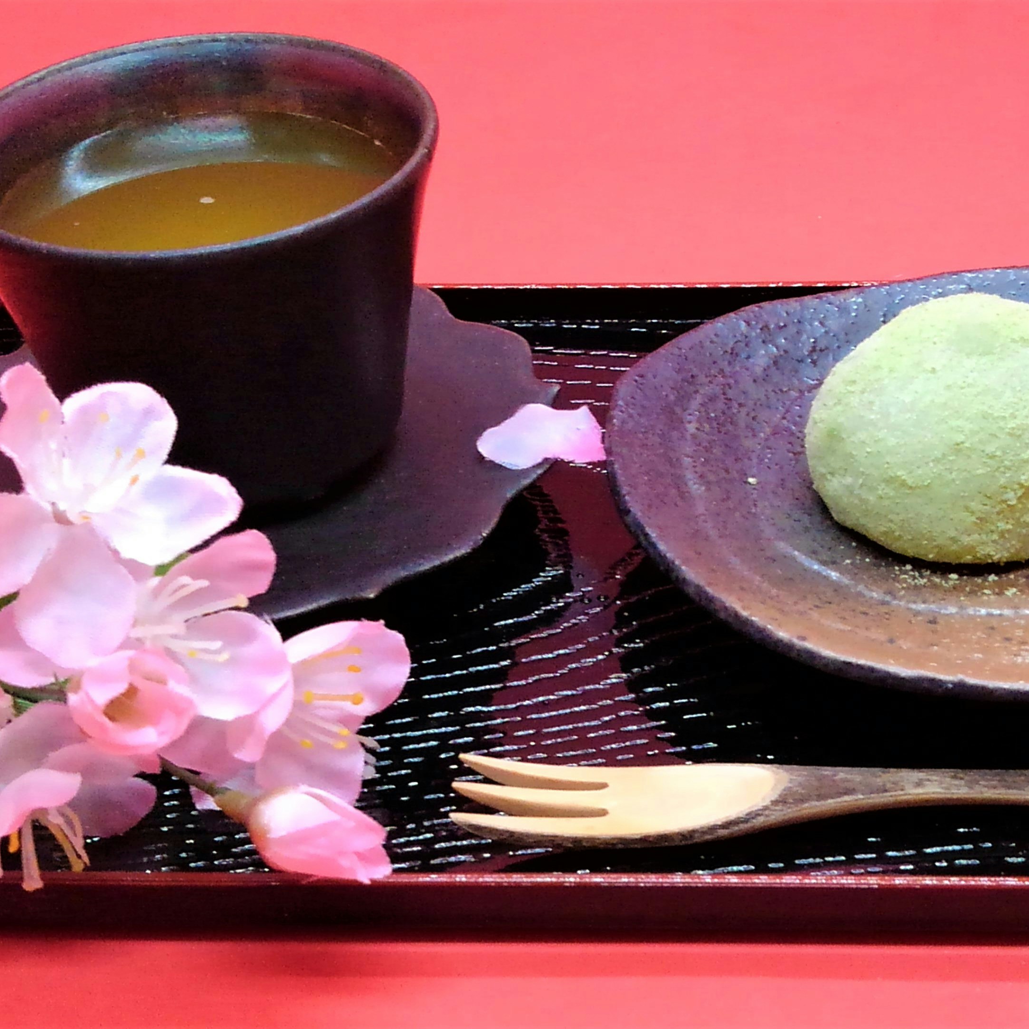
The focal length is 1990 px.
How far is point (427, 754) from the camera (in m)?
0.323
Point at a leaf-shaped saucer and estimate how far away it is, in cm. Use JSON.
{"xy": [343, 526], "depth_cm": 34.3}
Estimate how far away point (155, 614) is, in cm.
27.6
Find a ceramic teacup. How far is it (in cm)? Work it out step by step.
Pixel: (231, 304)
Edges: (19, 81), (396, 418)
Size in the image = sqrt((396 - 19)^2 + (418 - 81)^2) = 506 px
Actual size ≈ 8.3 cm
Distance from the camera = focal length * actual size / size in the image = 1990 * 8.3 / 506 = 32.6 cm
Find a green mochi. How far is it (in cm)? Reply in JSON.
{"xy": [976, 432], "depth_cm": 34.7}
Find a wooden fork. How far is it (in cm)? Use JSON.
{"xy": [837, 791], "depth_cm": 30.3}
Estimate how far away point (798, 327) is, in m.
0.398
